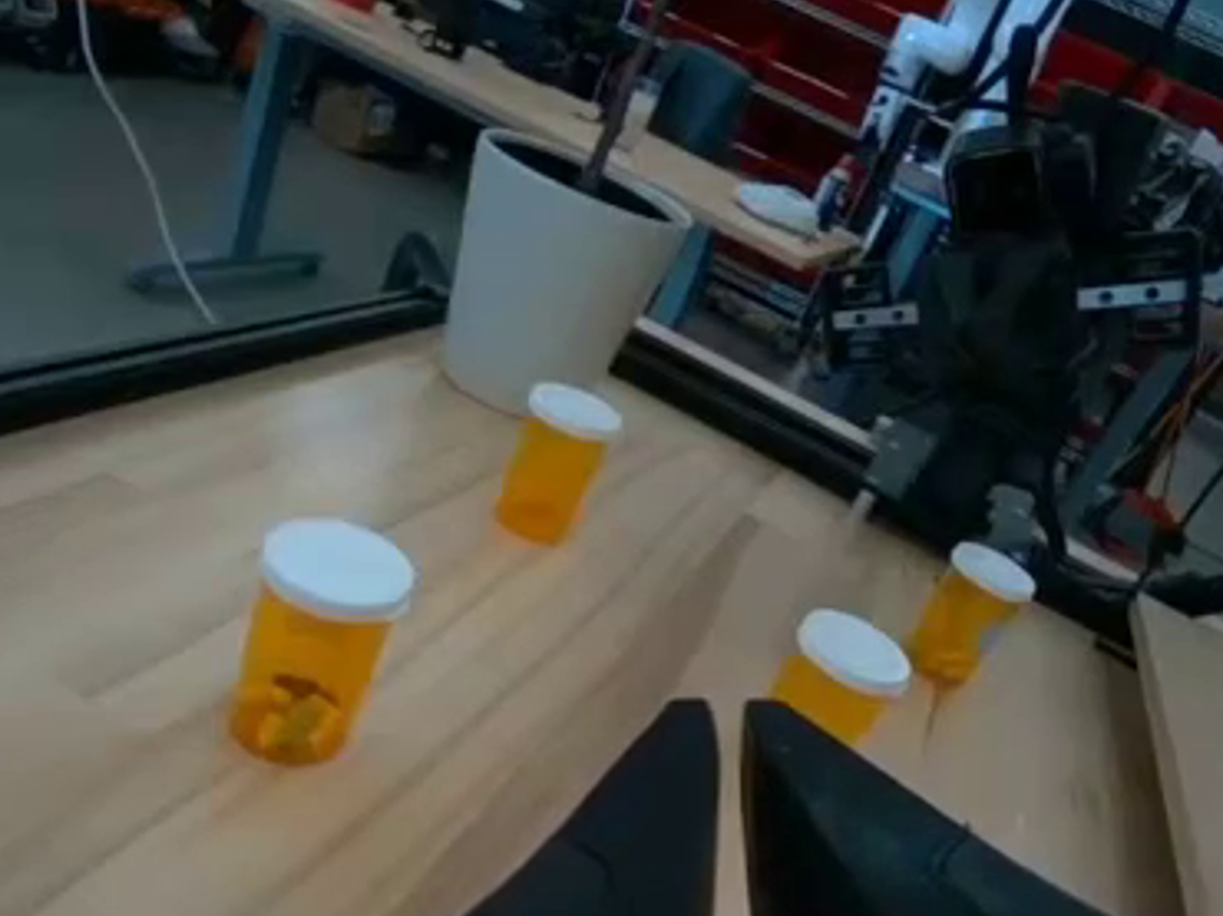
Does the white pot at [563, 259] fit in 20 centimeters of space side to side? Yep
I need the actual distance from the white pot at [563, 259] to the white cap at [338, 567], not the on-screen one. Measure in centimeters. Reply in plain English. 32.7 centimeters or so.
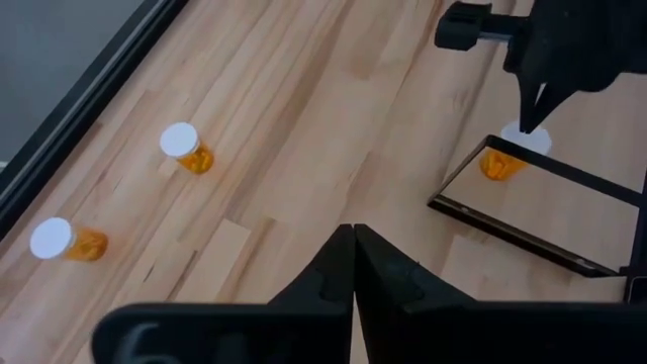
Does the bottle at [183, 146] fit in 5 centimeters of space side to side? Yep
I need the actual distance from the white cap at [53, 236] to the bottle at [183, 146], not the on-screen one. Measure in centimeters. Reply in plain English. 16.9 centimeters or so.
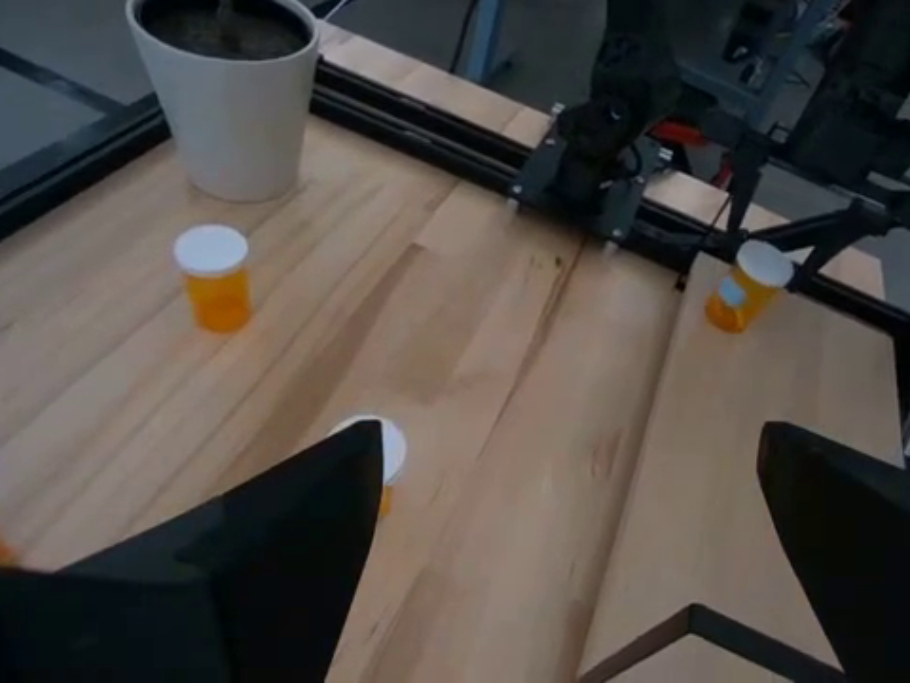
Does the orange medicine bottle at [759, 276] fit in 7 centimeters of space side to side? Yep
I need the actual distance from the white pot at [232, 101] to the white cap at [211, 245], not the on-screen one. Measure in centimeters. Reply in plain English. 12.1 centimeters or so.
